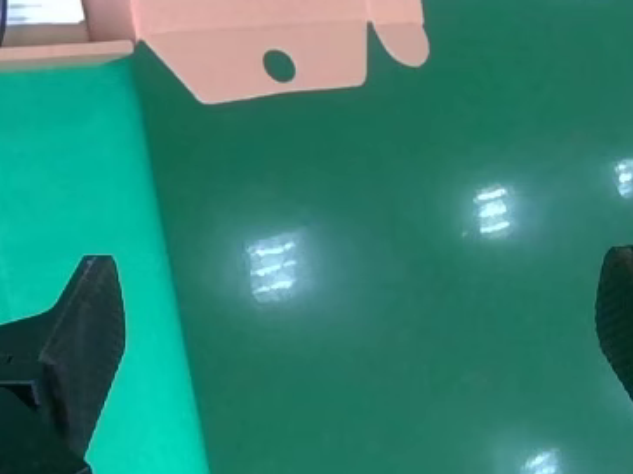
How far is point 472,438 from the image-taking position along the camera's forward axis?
2.214 ft

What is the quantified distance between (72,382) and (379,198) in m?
0.49

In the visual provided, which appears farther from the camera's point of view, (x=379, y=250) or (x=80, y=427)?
(x=379, y=250)

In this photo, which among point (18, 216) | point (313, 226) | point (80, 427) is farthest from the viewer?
point (313, 226)

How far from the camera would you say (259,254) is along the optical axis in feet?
1.77

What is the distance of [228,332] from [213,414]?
0.06 meters

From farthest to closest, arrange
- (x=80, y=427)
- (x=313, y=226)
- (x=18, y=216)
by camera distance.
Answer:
1. (x=313, y=226)
2. (x=18, y=216)
3. (x=80, y=427)

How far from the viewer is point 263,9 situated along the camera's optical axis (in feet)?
1.66

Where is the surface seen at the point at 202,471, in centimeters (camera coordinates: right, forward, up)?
(-7.6, 50.5, -15.7)

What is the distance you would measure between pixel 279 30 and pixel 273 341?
0.715 feet

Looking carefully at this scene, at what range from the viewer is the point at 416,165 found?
0.62 metres

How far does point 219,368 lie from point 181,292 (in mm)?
60

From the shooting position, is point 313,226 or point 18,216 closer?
point 18,216

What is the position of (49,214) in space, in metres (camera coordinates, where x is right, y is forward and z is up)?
(-0.158, 0.448, 0.013)

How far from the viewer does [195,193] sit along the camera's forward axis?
20.02 inches

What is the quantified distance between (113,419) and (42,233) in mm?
122

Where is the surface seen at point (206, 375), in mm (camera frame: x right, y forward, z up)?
(-74, 510, -94)

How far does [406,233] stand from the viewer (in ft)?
2.03

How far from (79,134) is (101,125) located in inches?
0.63

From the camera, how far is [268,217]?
1.782 ft

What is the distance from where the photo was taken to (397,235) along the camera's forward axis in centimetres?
61.4

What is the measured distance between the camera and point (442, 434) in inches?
25.69

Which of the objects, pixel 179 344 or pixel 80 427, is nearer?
pixel 80 427
